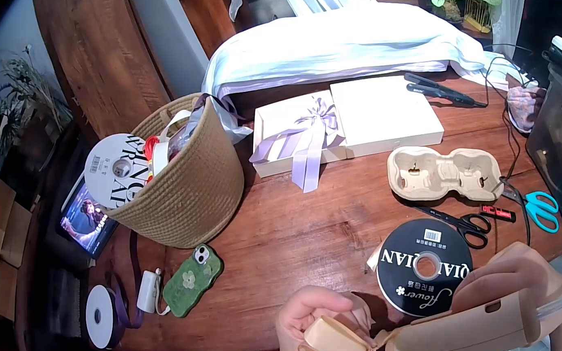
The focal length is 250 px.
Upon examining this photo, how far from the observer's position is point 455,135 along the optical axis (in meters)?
0.44

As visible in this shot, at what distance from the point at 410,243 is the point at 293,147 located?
31.4cm

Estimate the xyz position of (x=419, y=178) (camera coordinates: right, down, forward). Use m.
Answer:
(0.249, 0.000, 0.406)

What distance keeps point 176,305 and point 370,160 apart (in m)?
0.47

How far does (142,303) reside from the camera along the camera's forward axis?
421 millimetres

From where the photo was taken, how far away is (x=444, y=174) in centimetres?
35.4

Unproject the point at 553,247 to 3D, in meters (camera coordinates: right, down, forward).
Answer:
(0.497, 0.110, 0.237)

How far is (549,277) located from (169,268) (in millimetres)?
593

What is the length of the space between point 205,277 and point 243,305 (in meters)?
0.09

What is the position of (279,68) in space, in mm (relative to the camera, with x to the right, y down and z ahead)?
(-12, -236, 516)

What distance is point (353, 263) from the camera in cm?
36.7

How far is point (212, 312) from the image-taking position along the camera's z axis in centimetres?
39.5

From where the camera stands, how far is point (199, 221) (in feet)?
1.41

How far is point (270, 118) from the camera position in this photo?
1.994ft

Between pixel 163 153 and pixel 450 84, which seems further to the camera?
pixel 450 84

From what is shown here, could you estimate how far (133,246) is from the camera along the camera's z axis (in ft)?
1.76

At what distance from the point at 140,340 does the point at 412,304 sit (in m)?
0.57

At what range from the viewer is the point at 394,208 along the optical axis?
0.40 metres

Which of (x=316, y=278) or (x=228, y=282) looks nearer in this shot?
(x=316, y=278)

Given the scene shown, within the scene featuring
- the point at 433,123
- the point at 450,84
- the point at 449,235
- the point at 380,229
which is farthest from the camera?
the point at 450,84

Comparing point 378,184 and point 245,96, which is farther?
point 245,96

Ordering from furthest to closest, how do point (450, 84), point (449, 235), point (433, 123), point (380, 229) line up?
point (450, 84)
point (433, 123)
point (380, 229)
point (449, 235)

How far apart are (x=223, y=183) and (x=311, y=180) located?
16.4 cm
